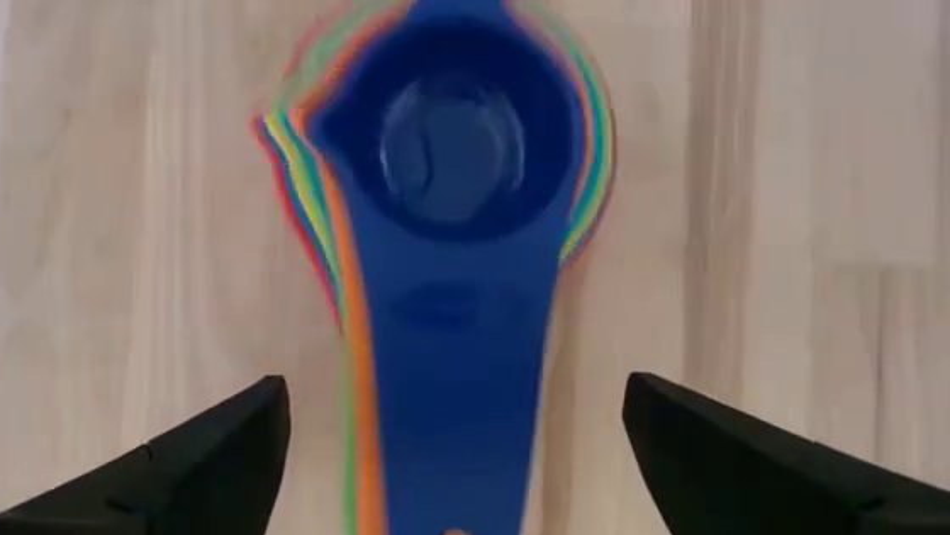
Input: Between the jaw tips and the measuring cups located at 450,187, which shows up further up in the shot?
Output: The measuring cups located at 450,187
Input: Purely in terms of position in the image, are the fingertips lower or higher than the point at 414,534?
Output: Higher
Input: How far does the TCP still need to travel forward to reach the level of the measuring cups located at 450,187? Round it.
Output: Approx. 0.03 meters
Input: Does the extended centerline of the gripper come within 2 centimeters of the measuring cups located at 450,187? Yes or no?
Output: No
